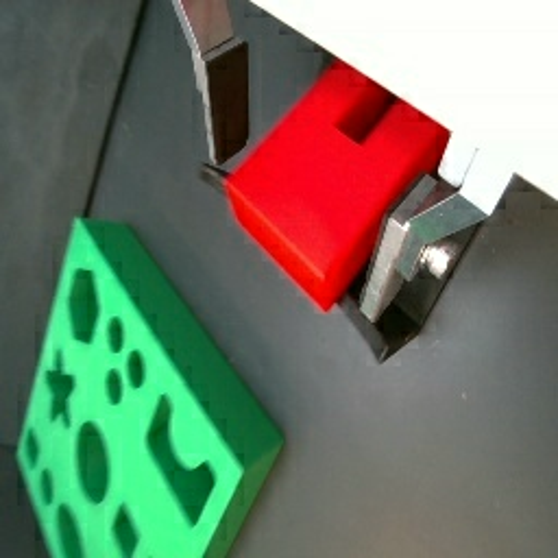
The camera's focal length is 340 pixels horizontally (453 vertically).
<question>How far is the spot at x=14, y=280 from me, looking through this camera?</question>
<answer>0.388 m.</answer>
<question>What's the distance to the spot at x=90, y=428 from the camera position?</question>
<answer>0.310 m.</answer>
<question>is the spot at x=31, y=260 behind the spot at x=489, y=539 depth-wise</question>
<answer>Yes.</answer>
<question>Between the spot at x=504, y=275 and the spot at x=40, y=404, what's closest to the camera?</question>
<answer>The spot at x=504, y=275.</answer>
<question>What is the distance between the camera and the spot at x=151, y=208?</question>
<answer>0.324 m.</answer>
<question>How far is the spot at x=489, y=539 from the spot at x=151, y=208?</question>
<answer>0.312 m.</answer>
